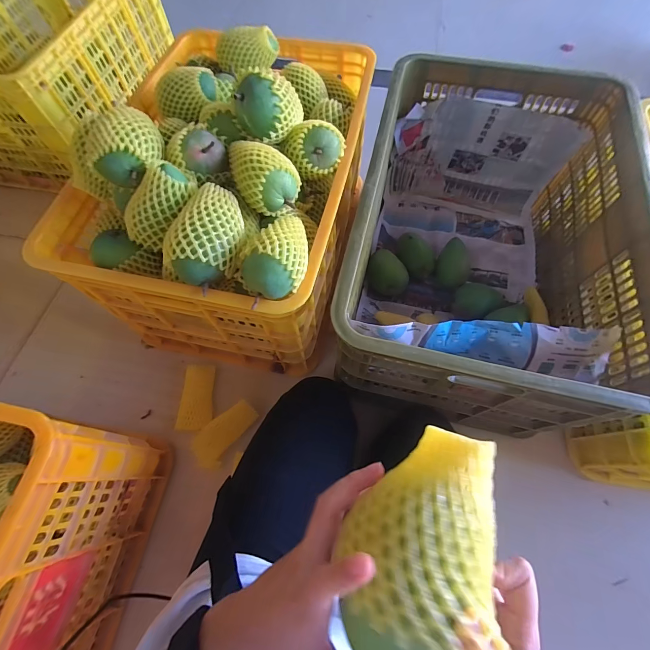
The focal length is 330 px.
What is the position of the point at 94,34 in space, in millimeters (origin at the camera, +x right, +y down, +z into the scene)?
(-534, -675, 756)

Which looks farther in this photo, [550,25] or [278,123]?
[550,25]

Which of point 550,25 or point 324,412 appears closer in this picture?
point 324,412

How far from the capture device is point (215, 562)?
36.5 centimetres

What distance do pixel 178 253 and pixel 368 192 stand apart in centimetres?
27.4

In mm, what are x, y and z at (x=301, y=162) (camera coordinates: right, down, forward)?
(-35, -242, 484)

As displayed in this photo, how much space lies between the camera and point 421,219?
811 millimetres

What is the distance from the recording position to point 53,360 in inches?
31.60

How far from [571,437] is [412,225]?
55.2 centimetres

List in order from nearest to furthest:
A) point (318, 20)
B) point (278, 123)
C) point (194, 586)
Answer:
point (194, 586) < point (278, 123) < point (318, 20)

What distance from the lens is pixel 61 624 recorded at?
40.6cm

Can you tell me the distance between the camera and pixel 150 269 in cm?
48.0

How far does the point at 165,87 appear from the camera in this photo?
1.793ft

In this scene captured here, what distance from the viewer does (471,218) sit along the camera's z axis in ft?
2.63

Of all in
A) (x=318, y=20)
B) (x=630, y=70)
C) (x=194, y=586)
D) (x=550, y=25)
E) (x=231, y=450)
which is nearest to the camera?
(x=194, y=586)

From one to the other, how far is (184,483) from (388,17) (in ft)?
7.99

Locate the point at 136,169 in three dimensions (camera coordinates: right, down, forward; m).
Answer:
(-0.244, -0.200, 0.420)

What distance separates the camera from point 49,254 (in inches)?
18.63

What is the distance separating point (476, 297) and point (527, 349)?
0.23 meters

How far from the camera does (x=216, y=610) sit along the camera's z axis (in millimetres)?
232

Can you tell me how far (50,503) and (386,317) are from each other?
1.862 ft

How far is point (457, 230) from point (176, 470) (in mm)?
792
